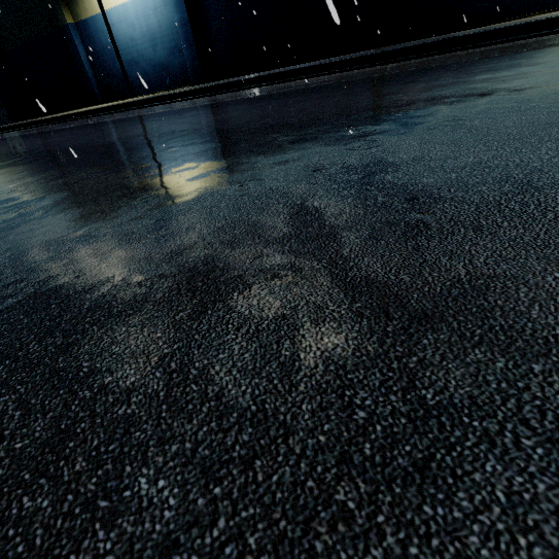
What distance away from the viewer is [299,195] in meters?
1.61

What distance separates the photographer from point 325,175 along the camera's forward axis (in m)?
1.79

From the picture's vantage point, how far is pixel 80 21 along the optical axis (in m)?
21.6

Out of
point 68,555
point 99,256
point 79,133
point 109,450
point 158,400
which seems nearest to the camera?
point 68,555

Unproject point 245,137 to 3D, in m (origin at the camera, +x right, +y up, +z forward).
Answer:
(-0.34, 1.39, 3.18)

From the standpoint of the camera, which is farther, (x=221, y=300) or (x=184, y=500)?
(x=221, y=300)

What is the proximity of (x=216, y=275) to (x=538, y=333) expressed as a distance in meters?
0.85

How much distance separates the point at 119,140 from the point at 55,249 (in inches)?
158

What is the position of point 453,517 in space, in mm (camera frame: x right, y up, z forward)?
(237, -325, 470)

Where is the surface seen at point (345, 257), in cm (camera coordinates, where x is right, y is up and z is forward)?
(21, 7, 107)

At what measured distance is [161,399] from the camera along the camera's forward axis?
0.71 meters

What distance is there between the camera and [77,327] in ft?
3.19

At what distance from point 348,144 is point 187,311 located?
1.82m

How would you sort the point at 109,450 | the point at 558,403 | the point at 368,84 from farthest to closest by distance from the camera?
the point at 368,84, the point at 109,450, the point at 558,403

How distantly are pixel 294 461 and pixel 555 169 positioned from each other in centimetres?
155

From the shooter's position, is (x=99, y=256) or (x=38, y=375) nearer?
(x=38, y=375)

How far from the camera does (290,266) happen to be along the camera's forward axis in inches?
42.4

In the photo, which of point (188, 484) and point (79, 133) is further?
point (79, 133)

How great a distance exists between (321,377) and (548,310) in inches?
20.6

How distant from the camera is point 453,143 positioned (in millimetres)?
1885

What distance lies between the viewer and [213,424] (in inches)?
25.1

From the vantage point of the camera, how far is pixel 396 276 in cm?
94

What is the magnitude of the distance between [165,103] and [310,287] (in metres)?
13.0
